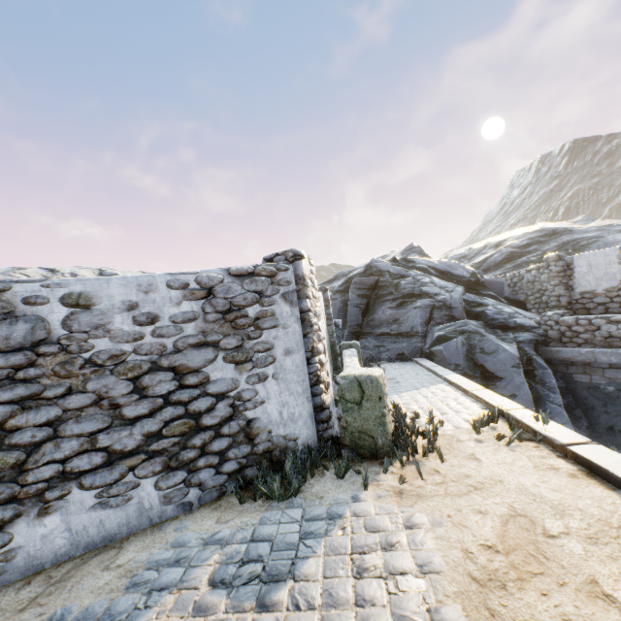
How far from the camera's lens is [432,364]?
10.1 metres

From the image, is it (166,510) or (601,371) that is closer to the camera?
(166,510)

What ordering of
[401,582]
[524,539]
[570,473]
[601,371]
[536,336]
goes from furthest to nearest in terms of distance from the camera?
[536,336] > [601,371] > [570,473] > [524,539] > [401,582]

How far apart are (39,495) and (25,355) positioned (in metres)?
1.41

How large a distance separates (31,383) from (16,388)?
12cm

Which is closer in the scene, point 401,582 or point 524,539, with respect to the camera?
point 401,582

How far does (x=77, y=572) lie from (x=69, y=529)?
1.43ft

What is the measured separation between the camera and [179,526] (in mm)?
3475

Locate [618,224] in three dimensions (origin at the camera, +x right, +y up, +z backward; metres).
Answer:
(20.68, 5.76, -20.84)

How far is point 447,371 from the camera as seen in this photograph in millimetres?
8742

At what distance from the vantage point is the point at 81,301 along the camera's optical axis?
11.4 ft

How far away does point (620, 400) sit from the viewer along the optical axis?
8891 mm

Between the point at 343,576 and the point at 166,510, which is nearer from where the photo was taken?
the point at 343,576

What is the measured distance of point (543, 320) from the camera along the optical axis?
11.0 meters

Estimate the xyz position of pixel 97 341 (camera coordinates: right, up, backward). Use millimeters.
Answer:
(-2409, -346, -3512)

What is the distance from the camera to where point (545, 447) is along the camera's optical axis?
4020 mm

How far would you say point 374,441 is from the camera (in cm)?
438

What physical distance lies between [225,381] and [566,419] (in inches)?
407

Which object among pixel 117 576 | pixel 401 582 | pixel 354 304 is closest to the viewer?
pixel 401 582

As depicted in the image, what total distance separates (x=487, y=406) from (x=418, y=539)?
12.4ft

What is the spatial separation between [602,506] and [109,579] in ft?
14.9

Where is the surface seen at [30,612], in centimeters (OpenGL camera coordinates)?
(-232, -251, -257)

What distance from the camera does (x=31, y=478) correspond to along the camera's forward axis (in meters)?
3.12
